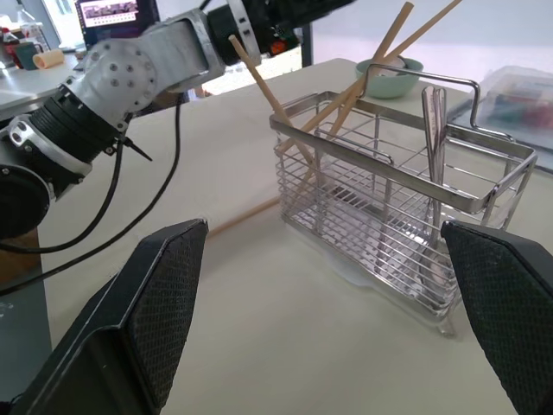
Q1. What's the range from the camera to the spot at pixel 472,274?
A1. 8.6 cm.

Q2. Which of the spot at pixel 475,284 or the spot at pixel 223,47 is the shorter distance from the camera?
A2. The spot at pixel 475,284.

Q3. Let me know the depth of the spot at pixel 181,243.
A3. 8.3 cm.

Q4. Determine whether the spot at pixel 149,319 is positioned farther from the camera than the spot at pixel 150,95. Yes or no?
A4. No.

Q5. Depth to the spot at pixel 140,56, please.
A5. 27.3 cm.

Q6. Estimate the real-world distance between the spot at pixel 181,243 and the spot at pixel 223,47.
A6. 25.8 cm.

